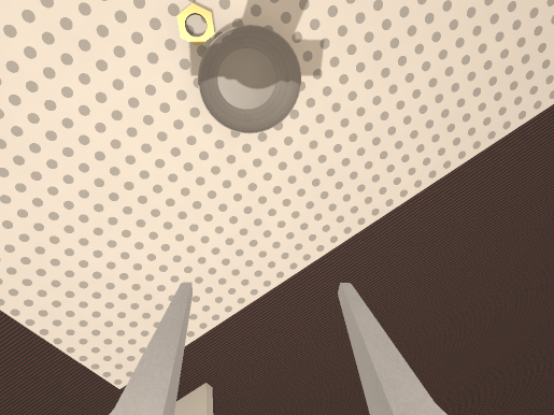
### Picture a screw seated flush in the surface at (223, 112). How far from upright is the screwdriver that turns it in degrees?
54 degrees

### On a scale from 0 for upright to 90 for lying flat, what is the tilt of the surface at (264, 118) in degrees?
35 degrees

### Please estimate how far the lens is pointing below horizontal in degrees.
60 degrees

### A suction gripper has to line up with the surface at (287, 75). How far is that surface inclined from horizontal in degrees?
53 degrees

